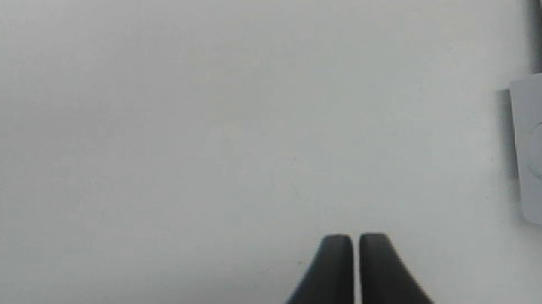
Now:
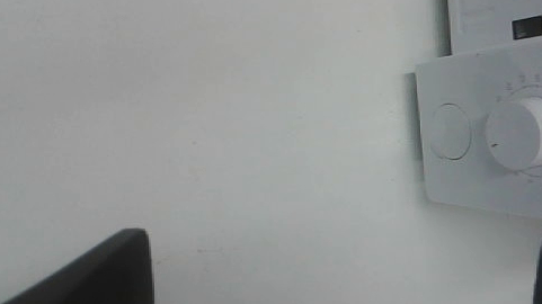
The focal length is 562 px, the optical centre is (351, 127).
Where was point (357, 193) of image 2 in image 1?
[451, 213]
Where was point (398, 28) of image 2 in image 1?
[489, 46]
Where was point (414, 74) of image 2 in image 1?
[507, 91]
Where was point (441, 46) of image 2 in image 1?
[534, 62]
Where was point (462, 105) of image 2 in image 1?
out of view
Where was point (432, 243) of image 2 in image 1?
[528, 265]
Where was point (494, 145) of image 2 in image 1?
out of view
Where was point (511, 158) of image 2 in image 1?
out of view
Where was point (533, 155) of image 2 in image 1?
out of view
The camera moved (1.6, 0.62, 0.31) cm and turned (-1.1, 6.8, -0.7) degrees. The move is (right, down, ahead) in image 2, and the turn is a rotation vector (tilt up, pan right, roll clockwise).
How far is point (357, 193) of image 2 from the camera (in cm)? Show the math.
Same point in image 1: (451, 213)
Lens distortion: small
Corrected for the turn = (451, 213) rotated by (1.1, -6.8, 0.7) degrees = (382, 202)
Shift in x = 382 - 357 = 25 px
Pixels from centre = 382 - 351 = 31 px
Depth = (focal length × move right - pixels from centre × move ahead) / shift = (562 × 1.6 - 31 × 0.31) / 25 = (899.2 - 9.61) / 25 = 889.59 / 25 = 35.6 cm
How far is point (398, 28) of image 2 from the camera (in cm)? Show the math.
Same point in image 1: (489, 46)
Lens distortion: small
Corrected for the turn = (489, 46) rotated by (1.1, -6.8, 0.7) degrees = (421, 38)
Shift in x = 421 - 398 = 23 px
Pixels from centre = 421 - 351 = 70 px
Depth = (focal length × move right - pixels from centre × move ahead) / shift = (562 × 1.6 - 70 × 0.31) / 23 = (899.2 - 21.7) / 23 = 877.5 / 23 = 38.2 cm
